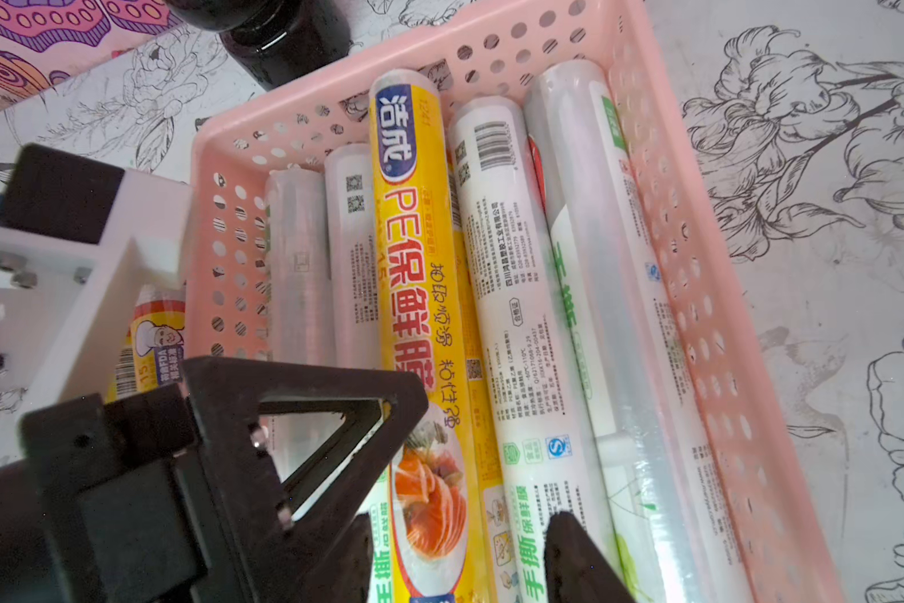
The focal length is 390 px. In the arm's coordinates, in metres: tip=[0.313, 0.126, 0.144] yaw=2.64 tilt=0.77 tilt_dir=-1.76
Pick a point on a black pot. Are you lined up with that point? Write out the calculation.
Black pot: pixel (271, 22)
Where the gripper would land if it went straight down: (519, 485)
Gap right in the image ~ -0.166 m
Gap up in the image ~ 0.286 m
Image right, in the arm's axes = (cos(yaw), sin(yaw)) = (cos(2.64), sin(2.64)) = (-0.877, 0.481)
Image up, in the arm's axes = (-sin(yaw), cos(yaw)) = (-0.481, -0.877)
Move = gap right * image right + gap up * image up = -0.166 * (-0.877, 0.481) + 0.286 * (-0.481, -0.877) = (0.008, -0.331) m
Target = tip + move = (0.313, 0.126) + (0.008, -0.331) = (0.321, -0.205) m
Distance to move = sqrt(0.008**2 + (-0.331)**2) = 0.331 m
Lined up (within 0.02 m)? 0.331 >= 0.02, so no
